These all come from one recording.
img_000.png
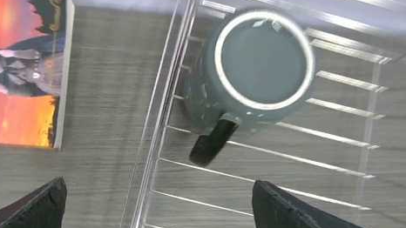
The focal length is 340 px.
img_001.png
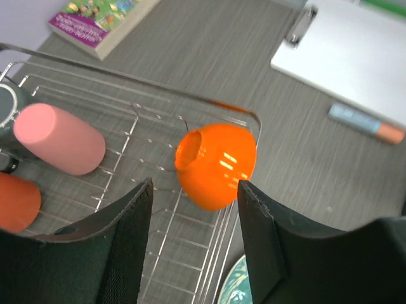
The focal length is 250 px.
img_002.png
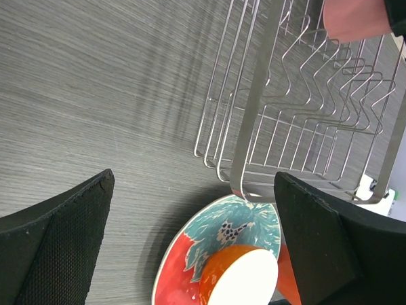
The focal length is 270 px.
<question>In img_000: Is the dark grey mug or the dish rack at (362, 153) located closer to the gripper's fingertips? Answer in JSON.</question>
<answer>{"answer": "dark grey mug"}</answer>
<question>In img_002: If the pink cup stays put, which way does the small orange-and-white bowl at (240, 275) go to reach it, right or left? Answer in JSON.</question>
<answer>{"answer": "right"}</answer>
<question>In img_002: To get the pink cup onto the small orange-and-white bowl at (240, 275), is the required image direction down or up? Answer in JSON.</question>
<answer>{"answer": "down"}</answer>
